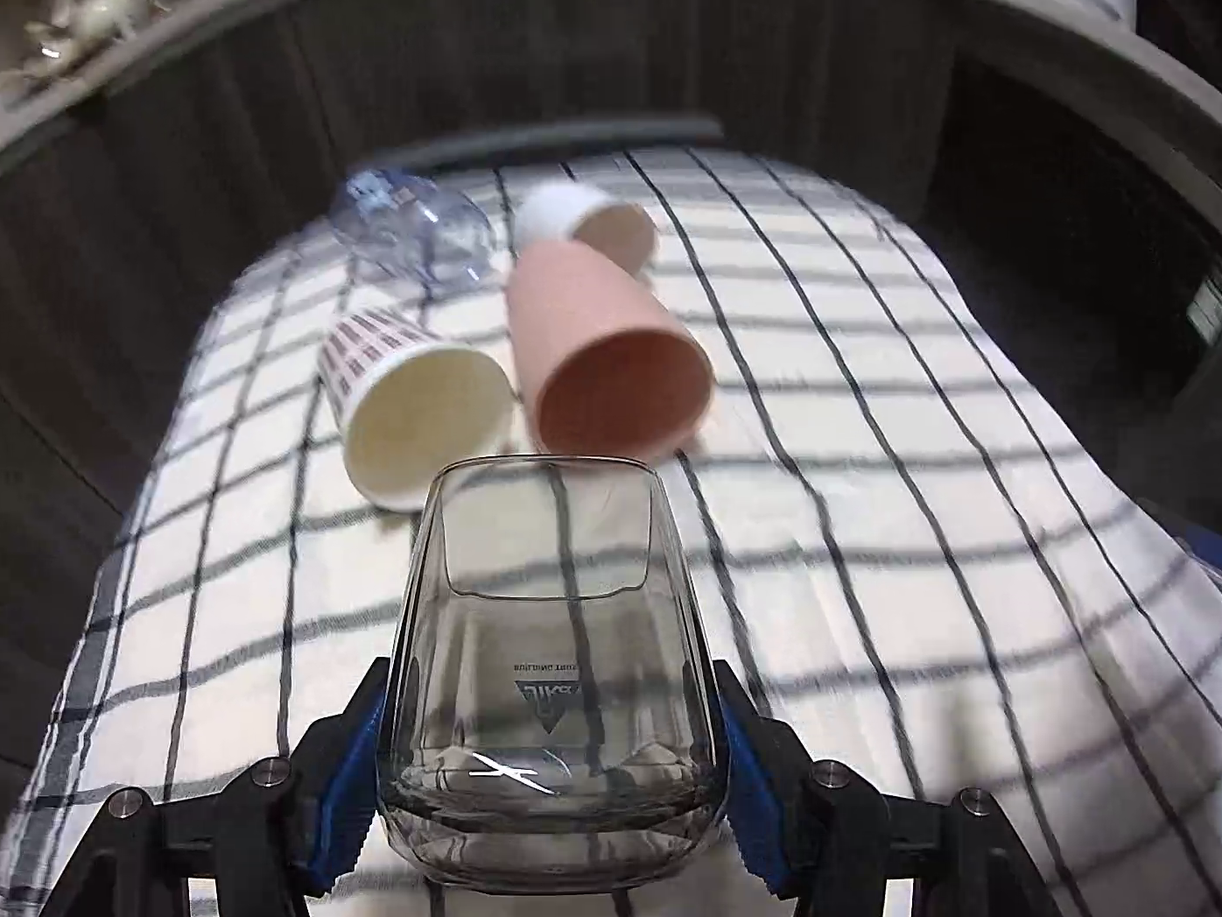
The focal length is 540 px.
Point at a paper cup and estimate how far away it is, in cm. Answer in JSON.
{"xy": [417, 411], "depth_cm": 19.9}
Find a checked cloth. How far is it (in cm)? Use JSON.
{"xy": [863, 551], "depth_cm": 19.5}
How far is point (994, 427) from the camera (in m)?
0.22
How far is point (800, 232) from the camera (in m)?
0.33
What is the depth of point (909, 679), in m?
0.17
